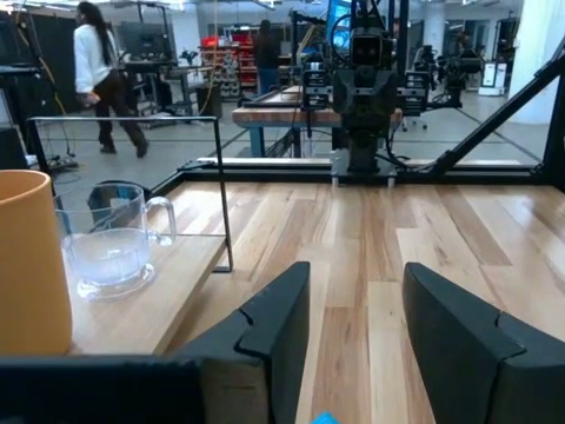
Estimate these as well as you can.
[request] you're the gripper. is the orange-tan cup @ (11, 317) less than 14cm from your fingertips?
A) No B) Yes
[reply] A
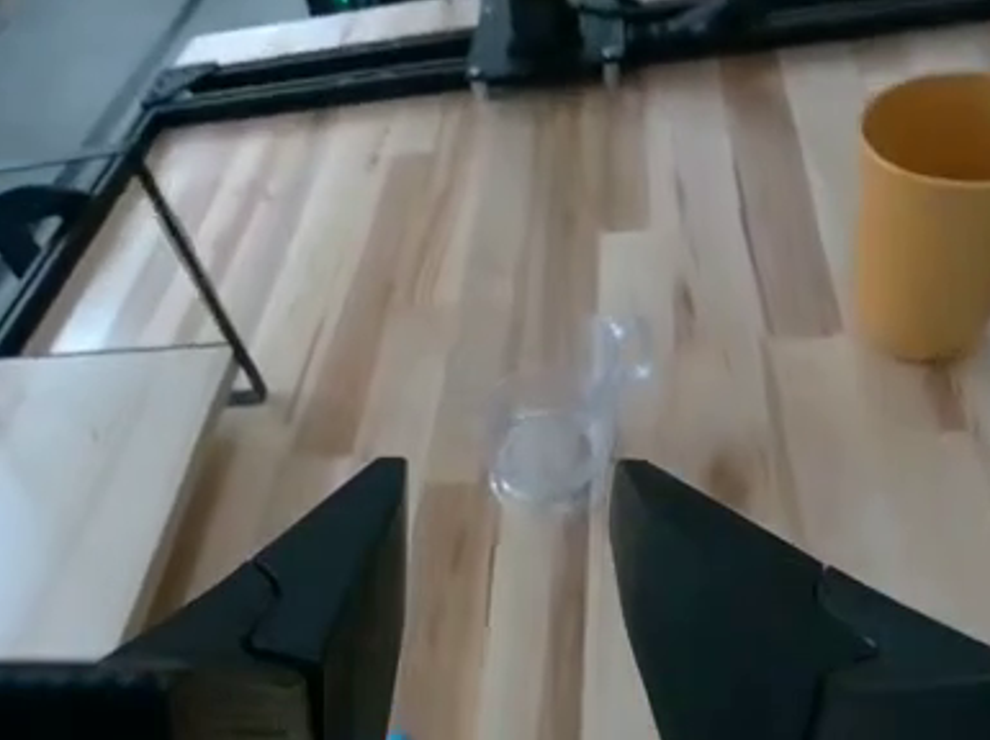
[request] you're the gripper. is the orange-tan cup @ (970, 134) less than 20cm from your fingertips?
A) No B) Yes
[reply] A
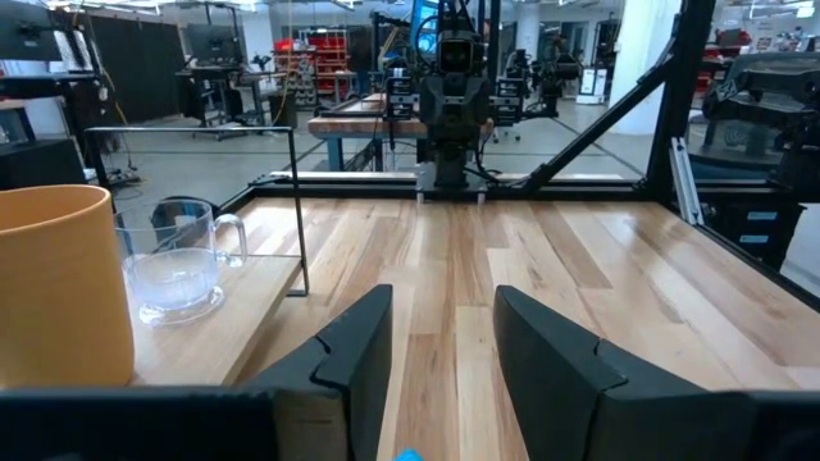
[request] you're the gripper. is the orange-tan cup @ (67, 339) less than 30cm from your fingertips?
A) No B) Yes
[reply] B
